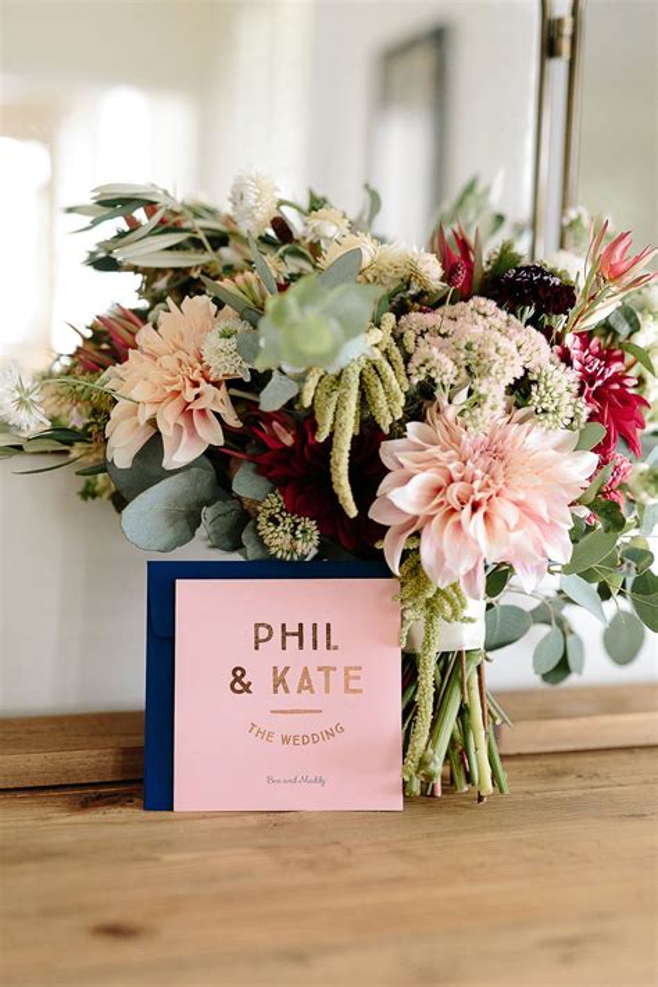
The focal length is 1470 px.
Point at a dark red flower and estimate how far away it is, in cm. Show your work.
Location: (315, 479)
Edges: (260, 419), (382, 536)
Span in pixels = sqrt((382 - 260)^2 + (536 - 419)^2) = 169 px
True span ≈ 10.8 cm
Distance from the camera = focal length * true span / span in pixels = 1470 * 10.8 / 169 = 93.9 cm
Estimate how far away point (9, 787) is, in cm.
100.9
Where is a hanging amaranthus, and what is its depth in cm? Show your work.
Location: (354, 396)
Edges: (340, 504), (390, 313)
Span in pixels = sqrt((390 - 340)^2 + (504 - 313)^2) = 197 px
True span ≈ 12.0 cm
Distance from the camera = focal length * true span / span in pixels = 1470 * 12.0 / 197 = 89.5 cm
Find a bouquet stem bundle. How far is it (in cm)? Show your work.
Location: (454, 726)
Edges: (444, 651), (461, 791)
Span in pixels = sqrt((461 - 444)^2 + (791 - 651)^2) = 141 px
True span ≈ 9.6 cm
Distance from the camera = focal length * true span / span in pixels = 1470 * 9.6 / 141 = 100.1 cm
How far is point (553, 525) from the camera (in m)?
0.912
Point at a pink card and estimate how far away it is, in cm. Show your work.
Location: (288, 693)
Edges: (276, 807), (296, 579)
Span in pixels = sqrt((296 - 276)^2 + (807 - 579)^2) = 229 px
True span ≈ 15.1 cm
Distance from the camera = focal length * true span / span in pixels = 1470 * 15.1 / 229 = 96.9 cm
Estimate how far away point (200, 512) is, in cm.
97.7
